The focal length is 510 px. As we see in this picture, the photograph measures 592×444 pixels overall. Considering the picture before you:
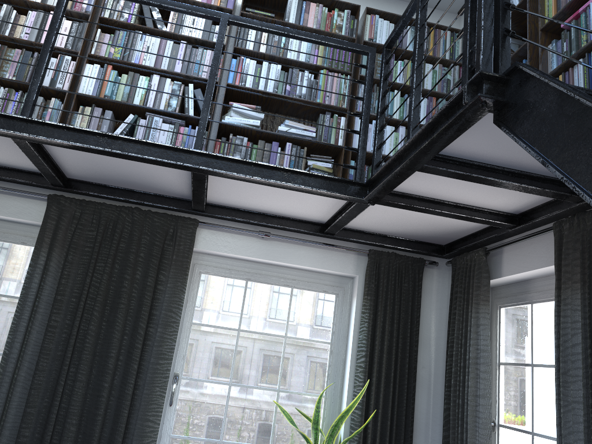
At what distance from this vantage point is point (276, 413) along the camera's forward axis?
330 cm

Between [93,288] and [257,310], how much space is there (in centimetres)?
105

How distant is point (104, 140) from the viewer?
2509 mm

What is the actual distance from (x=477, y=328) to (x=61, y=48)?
3.08 meters

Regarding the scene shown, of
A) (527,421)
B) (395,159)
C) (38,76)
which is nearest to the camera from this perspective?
(395,159)

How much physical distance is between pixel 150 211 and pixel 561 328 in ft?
7.83

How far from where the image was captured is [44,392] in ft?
9.52

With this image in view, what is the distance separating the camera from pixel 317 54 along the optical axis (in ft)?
12.0

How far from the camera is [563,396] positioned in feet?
7.00

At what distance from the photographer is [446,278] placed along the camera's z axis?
11.9 ft

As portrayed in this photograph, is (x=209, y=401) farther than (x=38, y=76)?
Yes

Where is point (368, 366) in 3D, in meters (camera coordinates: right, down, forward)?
(0.47, 1.06, 3.30)

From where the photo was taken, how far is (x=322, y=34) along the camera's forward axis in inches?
146

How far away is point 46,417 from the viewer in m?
2.87

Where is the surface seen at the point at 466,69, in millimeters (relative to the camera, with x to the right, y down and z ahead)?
(582, -451, 1744)

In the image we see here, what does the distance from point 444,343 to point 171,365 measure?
5.97 ft

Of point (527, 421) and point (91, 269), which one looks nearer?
point (527, 421)

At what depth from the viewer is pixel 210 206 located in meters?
3.41

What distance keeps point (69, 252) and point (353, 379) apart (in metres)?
1.96

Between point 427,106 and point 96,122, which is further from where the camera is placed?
point 427,106

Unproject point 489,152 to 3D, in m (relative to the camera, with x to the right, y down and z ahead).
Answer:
(0.80, -0.20, 2.11)

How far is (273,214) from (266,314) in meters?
0.68

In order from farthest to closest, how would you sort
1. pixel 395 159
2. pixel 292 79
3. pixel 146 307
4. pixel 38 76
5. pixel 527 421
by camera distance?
pixel 292 79, pixel 146 307, pixel 527 421, pixel 38 76, pixel 395 159
